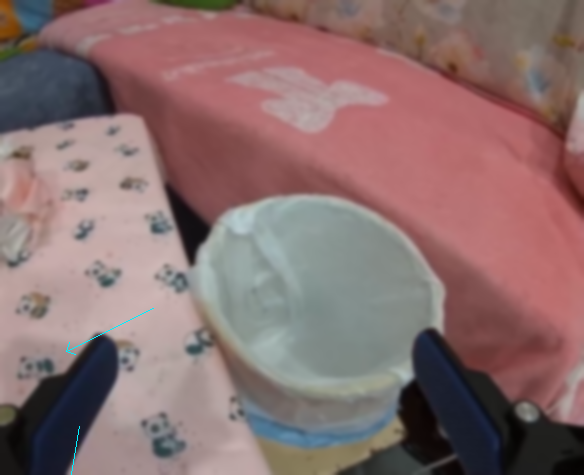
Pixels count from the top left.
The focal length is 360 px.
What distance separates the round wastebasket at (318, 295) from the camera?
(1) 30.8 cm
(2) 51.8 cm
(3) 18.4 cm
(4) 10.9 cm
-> (2)
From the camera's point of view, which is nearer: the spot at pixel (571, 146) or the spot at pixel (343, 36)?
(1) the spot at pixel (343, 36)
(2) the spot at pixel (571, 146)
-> (2)
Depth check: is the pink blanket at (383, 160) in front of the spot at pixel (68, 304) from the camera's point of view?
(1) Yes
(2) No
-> (2)
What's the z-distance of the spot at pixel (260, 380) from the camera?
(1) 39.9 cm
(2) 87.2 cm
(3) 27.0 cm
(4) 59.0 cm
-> (3)
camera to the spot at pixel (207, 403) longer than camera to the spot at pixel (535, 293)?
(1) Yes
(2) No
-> (2)
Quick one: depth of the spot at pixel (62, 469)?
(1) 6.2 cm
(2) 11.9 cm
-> (1)
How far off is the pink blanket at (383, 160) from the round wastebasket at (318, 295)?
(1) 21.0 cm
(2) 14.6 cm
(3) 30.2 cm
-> (1)
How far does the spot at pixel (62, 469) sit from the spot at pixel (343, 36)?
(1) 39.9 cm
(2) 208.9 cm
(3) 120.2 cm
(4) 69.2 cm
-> (3)
